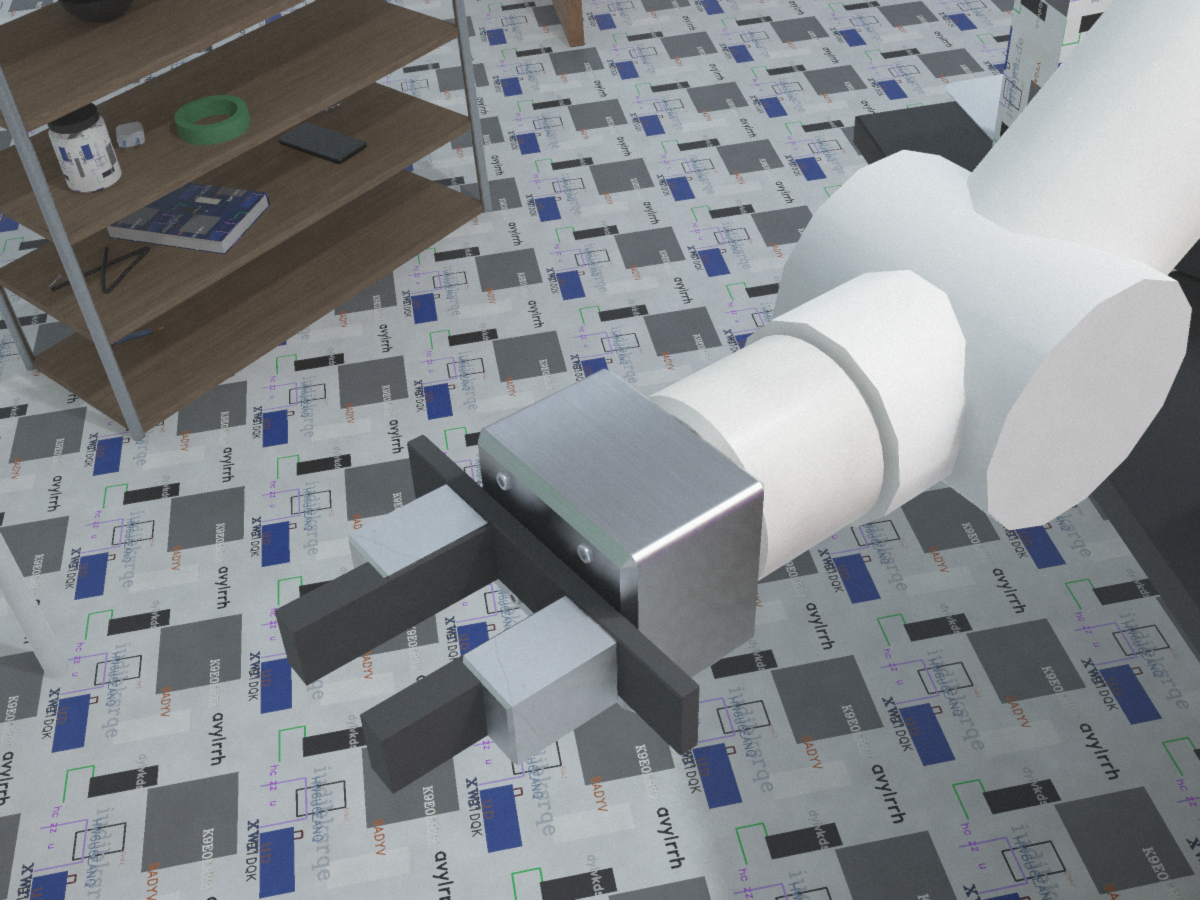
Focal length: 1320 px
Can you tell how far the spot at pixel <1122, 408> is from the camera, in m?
around 0.399 metres
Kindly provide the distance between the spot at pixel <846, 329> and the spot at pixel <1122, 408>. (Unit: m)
around 0.098 metres
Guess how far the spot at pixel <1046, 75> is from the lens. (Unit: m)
around 0.969 metres
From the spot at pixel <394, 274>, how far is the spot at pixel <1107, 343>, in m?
around 1.902 metres
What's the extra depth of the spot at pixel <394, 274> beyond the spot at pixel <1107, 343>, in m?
around 1.822 metres
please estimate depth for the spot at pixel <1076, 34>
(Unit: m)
around 0.939 metres
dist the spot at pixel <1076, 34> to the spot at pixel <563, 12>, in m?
around 1.989 metres
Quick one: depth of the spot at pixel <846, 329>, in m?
around 0.365 metres
